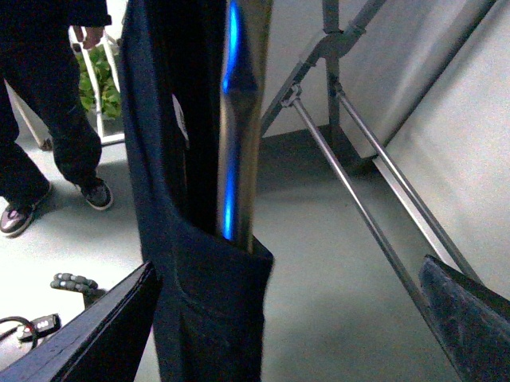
Is the shirt at pixel (200, 295) leftwards compared to the claw? Reply YES or NO.
YES
